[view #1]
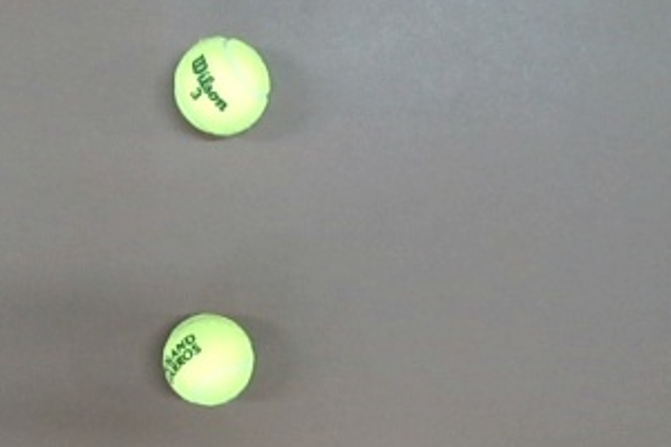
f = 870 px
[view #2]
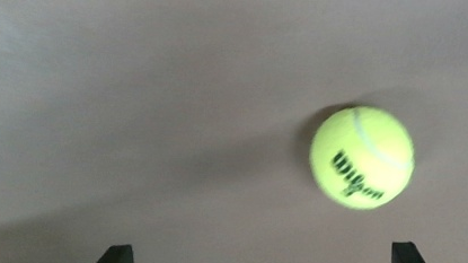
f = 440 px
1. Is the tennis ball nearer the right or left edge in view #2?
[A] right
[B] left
[A] right
